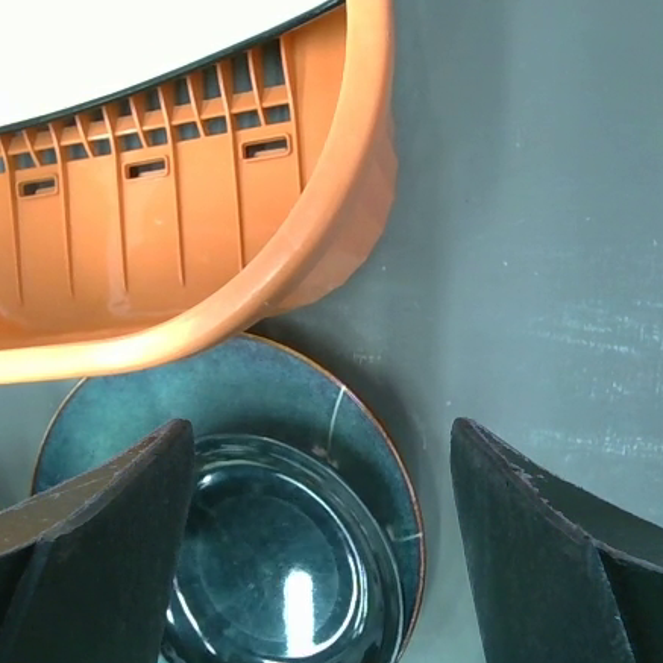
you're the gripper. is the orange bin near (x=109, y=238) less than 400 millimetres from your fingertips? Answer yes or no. Yes.
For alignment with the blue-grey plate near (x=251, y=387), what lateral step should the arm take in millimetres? Left by 39 millimetres.
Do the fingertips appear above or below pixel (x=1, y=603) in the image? Above.
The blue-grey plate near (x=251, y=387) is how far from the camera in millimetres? 297 millimetres.
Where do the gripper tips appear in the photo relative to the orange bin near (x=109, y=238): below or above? Below.
